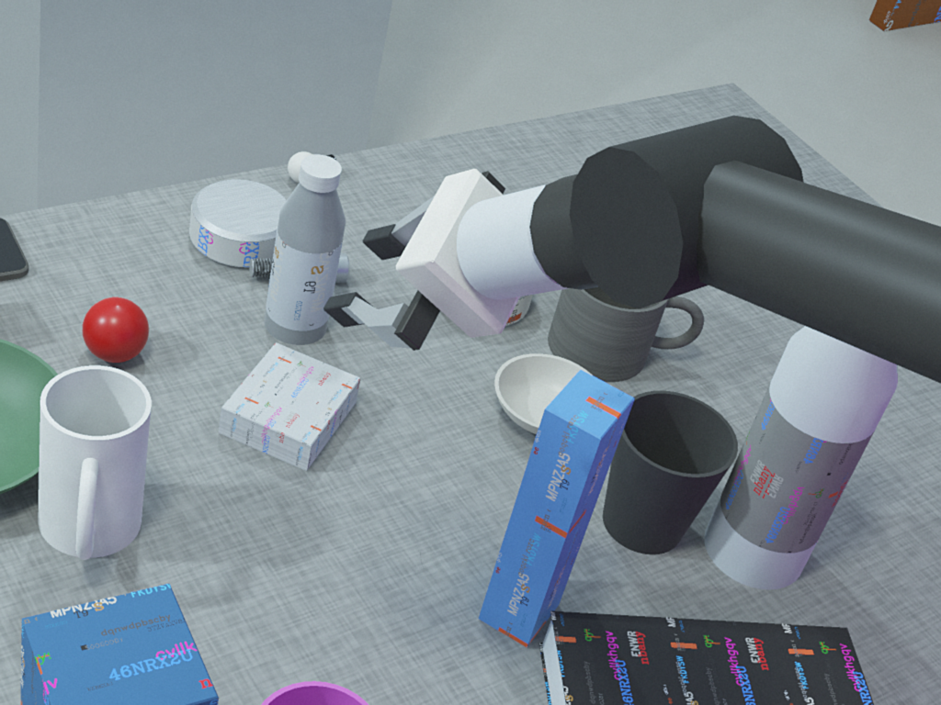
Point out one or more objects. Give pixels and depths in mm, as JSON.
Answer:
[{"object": "bottle", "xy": [798, 458], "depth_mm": 1006}, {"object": "cup", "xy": [655, 492], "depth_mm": 1038}]

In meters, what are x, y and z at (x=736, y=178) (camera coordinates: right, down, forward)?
(0.103, -0.067, 0.582)

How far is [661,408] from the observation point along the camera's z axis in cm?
108.9

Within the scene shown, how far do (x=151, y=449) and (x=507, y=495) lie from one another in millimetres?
260

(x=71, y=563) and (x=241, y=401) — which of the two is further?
(x=241, y=401)

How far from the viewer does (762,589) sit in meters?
1.09

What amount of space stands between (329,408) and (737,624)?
0.33m

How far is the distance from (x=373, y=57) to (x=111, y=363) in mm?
1424

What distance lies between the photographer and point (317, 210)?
111.2 cm

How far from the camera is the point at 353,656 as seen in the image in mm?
969

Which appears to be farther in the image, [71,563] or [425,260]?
[71,563]

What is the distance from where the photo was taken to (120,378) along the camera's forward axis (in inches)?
38.10

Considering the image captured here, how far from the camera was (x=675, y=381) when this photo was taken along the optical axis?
1.25 metres

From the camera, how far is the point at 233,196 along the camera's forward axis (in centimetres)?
125.9

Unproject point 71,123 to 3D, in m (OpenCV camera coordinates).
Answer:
(-0.589, -0.338, 2.218)

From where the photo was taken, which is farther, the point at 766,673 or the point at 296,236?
the point at 296,236

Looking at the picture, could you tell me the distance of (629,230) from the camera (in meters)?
0.60

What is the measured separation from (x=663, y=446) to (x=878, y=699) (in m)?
0.23
